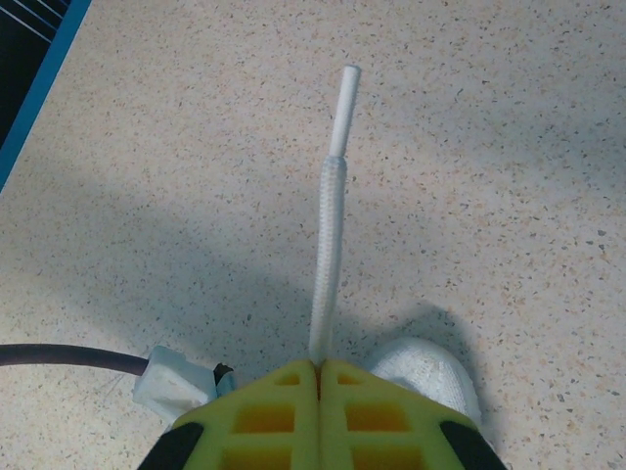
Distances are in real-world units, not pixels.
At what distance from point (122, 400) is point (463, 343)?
29.7 centimetres

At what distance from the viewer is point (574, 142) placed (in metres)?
0.26

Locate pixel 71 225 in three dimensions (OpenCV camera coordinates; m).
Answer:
(-0.265, -0.014, 0.414)

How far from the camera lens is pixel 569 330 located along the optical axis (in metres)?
0.23

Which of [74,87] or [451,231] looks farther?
[74,87]

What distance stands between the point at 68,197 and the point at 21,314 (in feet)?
0.45

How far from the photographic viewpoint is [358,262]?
292 mm

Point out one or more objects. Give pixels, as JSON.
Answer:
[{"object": "stiff white aglet", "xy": [342, 98]}]

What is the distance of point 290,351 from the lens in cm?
29.7

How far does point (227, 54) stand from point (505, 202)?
0.978 ft

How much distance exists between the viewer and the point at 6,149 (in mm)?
501

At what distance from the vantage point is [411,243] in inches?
11.05

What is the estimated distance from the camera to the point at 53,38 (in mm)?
518

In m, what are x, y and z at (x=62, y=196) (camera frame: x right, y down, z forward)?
(-0.286, -0.048, 0.430)

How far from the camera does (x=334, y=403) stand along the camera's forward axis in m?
0.07

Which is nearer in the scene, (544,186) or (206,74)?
(544,186)

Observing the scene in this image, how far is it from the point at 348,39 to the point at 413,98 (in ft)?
0.28

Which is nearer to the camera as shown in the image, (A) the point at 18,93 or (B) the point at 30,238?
(B) the point at 30,238
